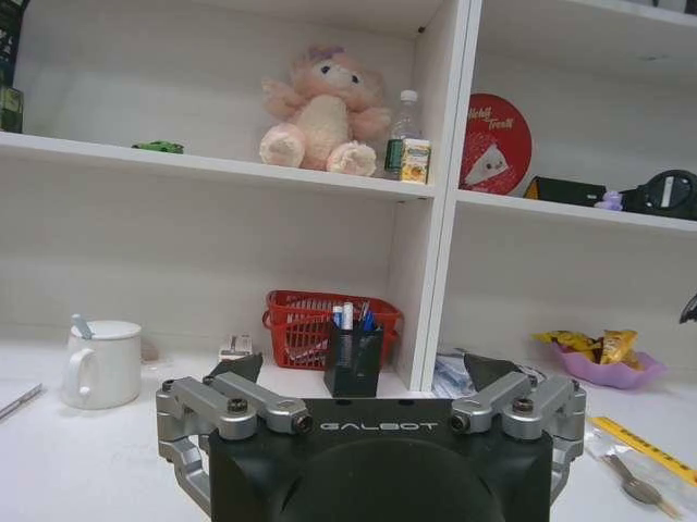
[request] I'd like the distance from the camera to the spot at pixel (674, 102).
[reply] ~985 mm
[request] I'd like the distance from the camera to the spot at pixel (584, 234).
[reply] ~993 mm
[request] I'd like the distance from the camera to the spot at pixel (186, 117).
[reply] ~849 mm
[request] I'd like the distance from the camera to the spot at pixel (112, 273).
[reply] ~861 mm
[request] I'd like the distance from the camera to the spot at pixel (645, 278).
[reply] ~1030 mm
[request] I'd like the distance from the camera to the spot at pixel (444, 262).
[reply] ~705 mm
